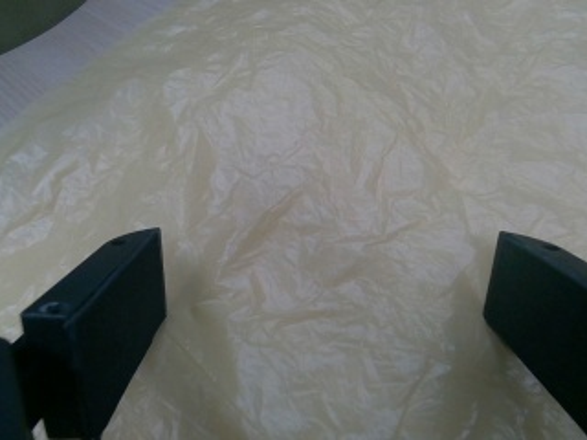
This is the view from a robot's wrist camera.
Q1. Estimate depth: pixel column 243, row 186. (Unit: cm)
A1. 11.8 centimeters

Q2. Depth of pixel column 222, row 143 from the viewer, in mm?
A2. 124 millimeters

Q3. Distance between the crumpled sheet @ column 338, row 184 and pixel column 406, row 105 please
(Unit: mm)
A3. 40 millimeters

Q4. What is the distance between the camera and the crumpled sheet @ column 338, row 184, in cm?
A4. 11.9 centimeters

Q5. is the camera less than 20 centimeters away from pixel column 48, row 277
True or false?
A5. true

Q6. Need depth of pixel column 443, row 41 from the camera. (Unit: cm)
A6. 14.9 centimeters

